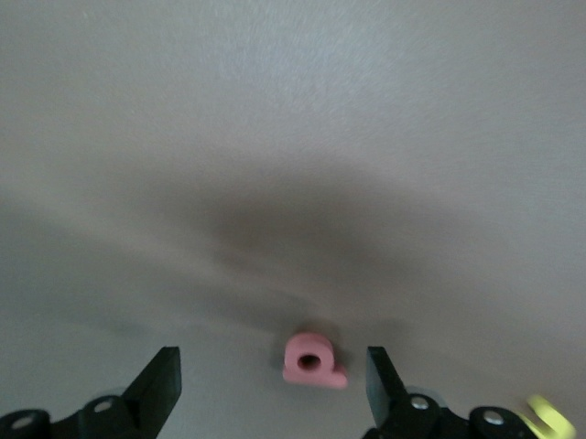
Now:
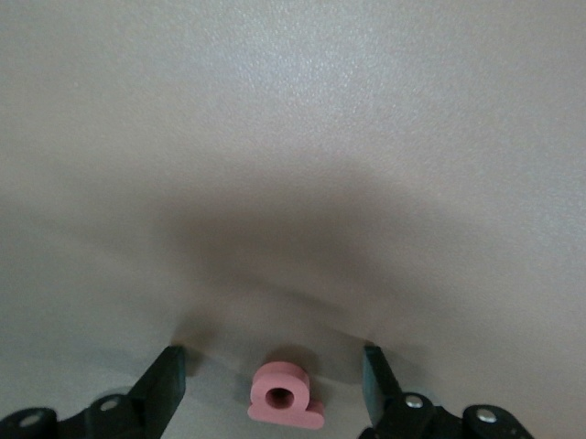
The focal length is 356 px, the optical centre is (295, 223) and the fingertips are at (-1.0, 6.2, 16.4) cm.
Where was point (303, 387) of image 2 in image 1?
[328, 353]
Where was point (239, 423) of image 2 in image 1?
[277, 385]
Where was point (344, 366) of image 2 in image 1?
[362, 335]
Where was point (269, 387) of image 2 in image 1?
[299, 354]
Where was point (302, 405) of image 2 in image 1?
[328, 368]
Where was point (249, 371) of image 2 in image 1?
[281, 340]
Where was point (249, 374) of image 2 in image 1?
[282, 342]
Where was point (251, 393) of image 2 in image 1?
[285, 359]
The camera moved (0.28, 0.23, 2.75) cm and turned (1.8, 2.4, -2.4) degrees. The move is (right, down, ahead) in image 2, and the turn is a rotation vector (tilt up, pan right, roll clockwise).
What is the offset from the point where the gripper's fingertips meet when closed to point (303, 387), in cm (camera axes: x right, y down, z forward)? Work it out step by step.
Match in image 1: (328, 353)
Lens distortion: small
With the camera's turn undone = (328, 353) rotated by (-1.8, -2.4, 2.4) degrees = (308, 366)
Disparity in y = 366 − 387 = -21 px
Pixels from centre = 366 − 223 = 143 px
Depth = (focal length × move down − pixels from centre × move ahead) / disparity = (356 × 0.23 − 143 × 2.75) / (-21) = (81.88 − 393.25) / (-21) = -311.37 / (-21) = 14.8 cm
Right of the camera = (x − centre x) × depth / focal length = (303 − 295) × 14.8 / 356 = 0.3 cm
Down from the camera = (y − centre y) × depth / focal length = (387 − 223) × 14.8 / 356 = 6.8 cm
Offset = (right, down, depth) − fingertips = (0.3, 6.8, 14.8) − (-1.0, 6.2, 16.4) = (1.3, 0.6, -1.6) cm
Between the fingers? yes
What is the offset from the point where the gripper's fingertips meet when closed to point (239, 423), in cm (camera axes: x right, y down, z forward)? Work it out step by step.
Match in image 1: (277, 385)
Lens distortion: small
With the camera's turn undone = (277, 385) rotated by (-1.8, -2.4, 2.4) degrees = (254, 398)
Disparity in y = 398 − 423 = -25 px
Pixels from centre = 398 − 223 = 175 px
Depth = (focal length × move down − pixels from centre × move ahead) / disparity = (356 × 0.23 − 175 × 2.75) / (-25) = (81.88 − 481.25) / (-25) = -399.37 / (-25) = 16.0 cm
Right of the camera = (x − centre x) × depth / focal length = (239 − 295) × 16.0 / 356 = -2.5 cm
Down from the camera = (y − centre y) × depth / focal length = (423 − 223) × 16.0 / 356 = 9.0 cm
Offset = (right, down, depth) − fingertips = (-2.5, 9.0, 16.0) − (-1.0, 6.2, 16.4) = (-1.5, 2.8, -0.4) cm
Between the fingers? no
